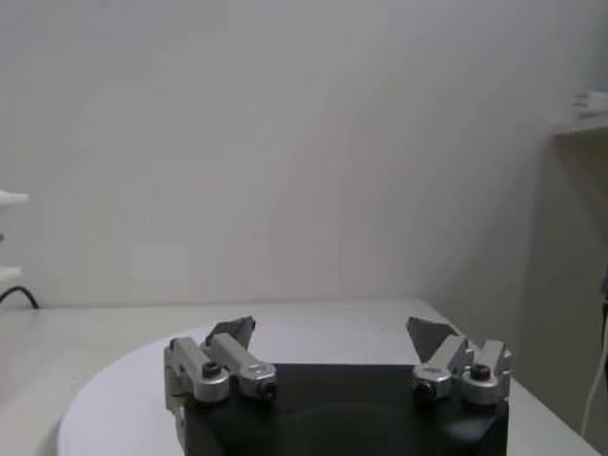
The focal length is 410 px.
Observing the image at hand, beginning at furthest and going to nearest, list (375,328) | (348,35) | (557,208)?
(557,208)
(348,35)
(375,328)

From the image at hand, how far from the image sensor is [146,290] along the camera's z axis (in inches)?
26.20

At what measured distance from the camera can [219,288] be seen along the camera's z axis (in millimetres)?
675

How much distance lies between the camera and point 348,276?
27.21 inches

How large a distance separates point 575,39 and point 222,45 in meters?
0.58

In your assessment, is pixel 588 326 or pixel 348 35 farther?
pixel 588 326

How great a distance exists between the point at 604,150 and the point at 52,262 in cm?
94.8

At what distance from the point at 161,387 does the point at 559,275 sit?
2.284ft

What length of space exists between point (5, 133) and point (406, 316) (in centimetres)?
66.9

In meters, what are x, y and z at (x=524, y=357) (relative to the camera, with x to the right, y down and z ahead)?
(0.413, 0.242, 0.745)

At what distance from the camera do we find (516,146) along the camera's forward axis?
68.5 centimetres

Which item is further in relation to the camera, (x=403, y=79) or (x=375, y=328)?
(x=403, y=79)

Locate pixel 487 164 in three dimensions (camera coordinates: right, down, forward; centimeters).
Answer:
(31.4, -10.9, 68.5)

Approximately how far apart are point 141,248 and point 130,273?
0.147 feet

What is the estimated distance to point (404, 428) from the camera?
0.397 feet

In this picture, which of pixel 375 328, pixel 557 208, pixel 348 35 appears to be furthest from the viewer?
pixel 557 208

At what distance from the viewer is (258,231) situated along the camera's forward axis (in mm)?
667

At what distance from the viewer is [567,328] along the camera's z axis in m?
0.74

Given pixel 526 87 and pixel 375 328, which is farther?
pixel 526 87

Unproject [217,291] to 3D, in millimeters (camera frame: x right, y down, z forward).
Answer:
(-143, 106, 675)

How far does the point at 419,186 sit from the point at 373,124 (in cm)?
12.9

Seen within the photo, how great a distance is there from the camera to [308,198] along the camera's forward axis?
0.67 metres

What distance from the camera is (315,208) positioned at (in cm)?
67.0
